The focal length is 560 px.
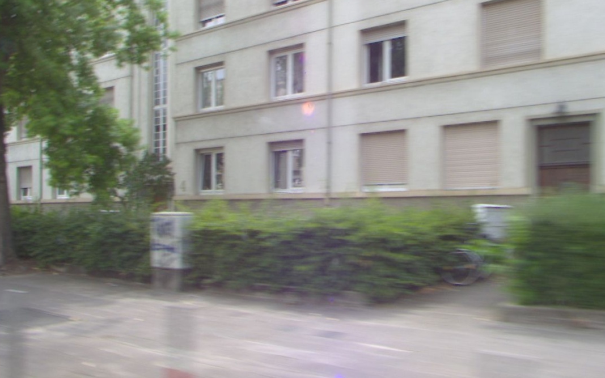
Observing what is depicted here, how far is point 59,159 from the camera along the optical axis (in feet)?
43.2

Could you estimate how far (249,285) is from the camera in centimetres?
931

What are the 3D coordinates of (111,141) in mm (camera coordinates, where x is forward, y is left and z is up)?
(14795, 5002, 1190)

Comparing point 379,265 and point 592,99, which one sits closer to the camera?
point 379,265

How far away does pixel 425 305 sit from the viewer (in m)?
7.71

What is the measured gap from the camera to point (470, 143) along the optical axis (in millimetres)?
14819

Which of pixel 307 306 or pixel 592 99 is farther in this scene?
pixel 592 99

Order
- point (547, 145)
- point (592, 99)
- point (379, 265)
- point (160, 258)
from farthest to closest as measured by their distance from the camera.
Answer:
point (547, 145), point (592, 99), point (160, 258), point (379, 265)

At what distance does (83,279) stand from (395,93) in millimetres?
9595

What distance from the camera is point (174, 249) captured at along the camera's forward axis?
33.1 feet

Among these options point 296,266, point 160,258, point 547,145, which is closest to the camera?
point 296,266

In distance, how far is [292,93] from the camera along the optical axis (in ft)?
61.5

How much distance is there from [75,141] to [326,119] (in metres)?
7.33

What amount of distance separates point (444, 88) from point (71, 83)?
9503mm

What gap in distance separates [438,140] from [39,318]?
1091cm

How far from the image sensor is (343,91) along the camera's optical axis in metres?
17.1

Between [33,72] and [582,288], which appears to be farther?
[33,72]

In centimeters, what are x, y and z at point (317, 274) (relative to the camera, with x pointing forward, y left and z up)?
(830, -23, -123)

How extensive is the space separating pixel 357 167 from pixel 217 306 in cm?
928

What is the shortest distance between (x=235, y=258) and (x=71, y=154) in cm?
580

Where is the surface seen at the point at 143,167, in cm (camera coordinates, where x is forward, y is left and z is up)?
(1884, 533, 69)

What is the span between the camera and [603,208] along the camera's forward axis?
6.42 metres

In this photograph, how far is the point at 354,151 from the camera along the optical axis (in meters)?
16.9
